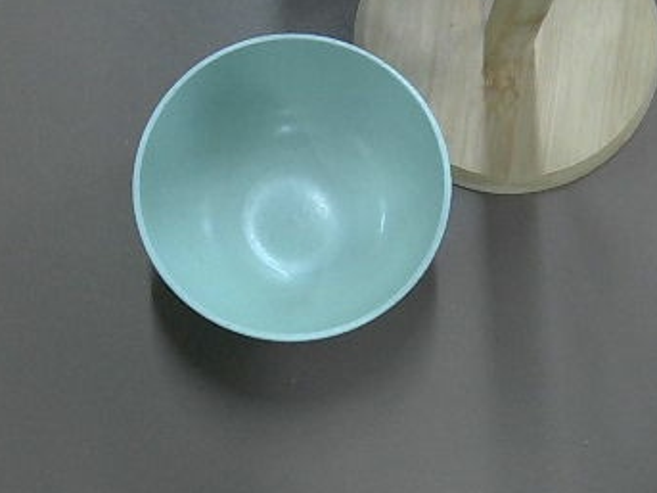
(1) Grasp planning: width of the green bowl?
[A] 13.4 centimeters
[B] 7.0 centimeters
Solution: A
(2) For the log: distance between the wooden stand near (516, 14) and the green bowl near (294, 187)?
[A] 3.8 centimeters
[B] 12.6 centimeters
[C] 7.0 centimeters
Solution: B
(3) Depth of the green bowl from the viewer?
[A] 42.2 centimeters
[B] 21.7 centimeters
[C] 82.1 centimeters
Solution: A
